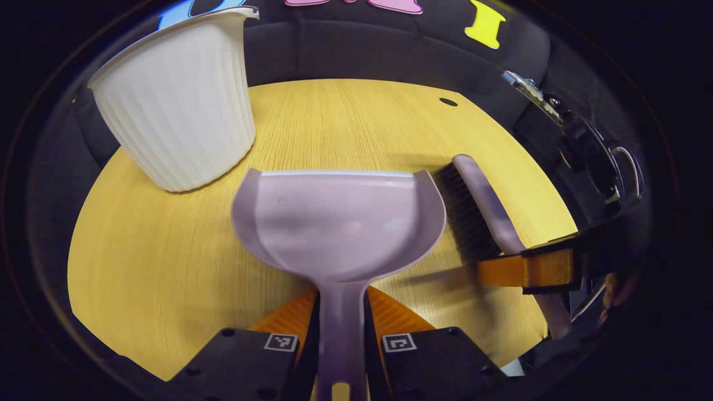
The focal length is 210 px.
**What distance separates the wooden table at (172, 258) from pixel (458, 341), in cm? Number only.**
24.7

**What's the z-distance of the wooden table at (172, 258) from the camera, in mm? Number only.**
141

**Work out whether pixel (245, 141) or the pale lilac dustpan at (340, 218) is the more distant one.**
pixel (245, 141)

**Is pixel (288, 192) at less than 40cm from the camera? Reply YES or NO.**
YES

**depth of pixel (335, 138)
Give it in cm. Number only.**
26.8

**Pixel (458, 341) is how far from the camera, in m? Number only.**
0.064

